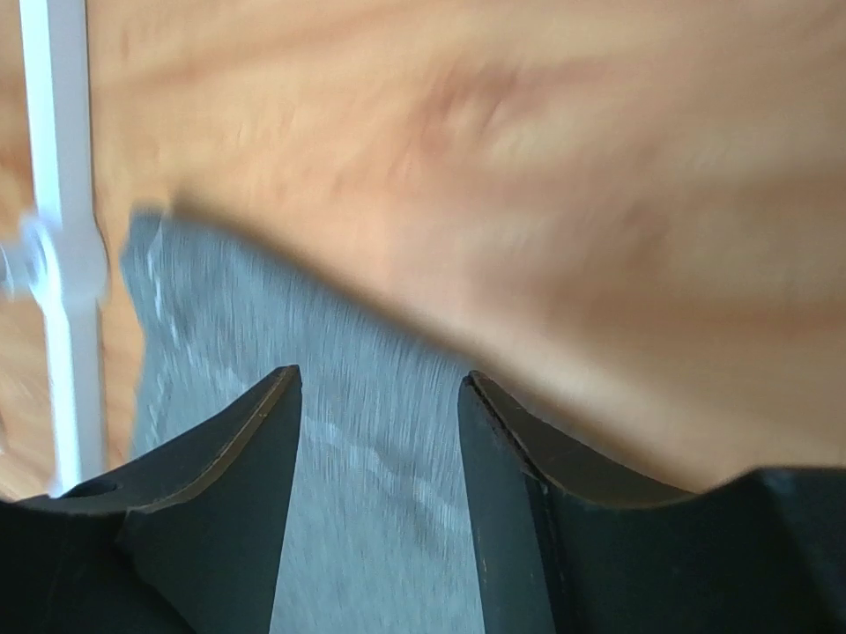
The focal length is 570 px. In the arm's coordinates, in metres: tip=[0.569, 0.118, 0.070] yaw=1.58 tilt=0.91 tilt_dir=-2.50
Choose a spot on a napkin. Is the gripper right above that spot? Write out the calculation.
Napkin: pixel (378, 462)
Spot straight below the gripper: (462, 347)
Error right in the image: about -0.036 m
Error up in the image: about -0.052 m
Image right, in the arm's axes = (cos(yaw), sin(yaw)) = (cos(1.58), sin(1.58)) = (-0.009, 1.000)
Image up, in the arm's axes = (-sin(yaw), cos(yaw)) = (-1.000, -0.009)
Move = error right * image right + error up * image up = -0.036 * (-0.009, 1.000) + (-0.052) * (-1.000, -0.009) = (0.052, -0.036) m
Goal = tip + move = (0.569, 0.118) + (0.052, -0.036) = (0.621, 0.082) m
Length of the move = sqrt(0.052^2 + (-0.036)^2) = 0.063 m
Lined up (within 0.02 m)? 0.063 >= 0.02, so no
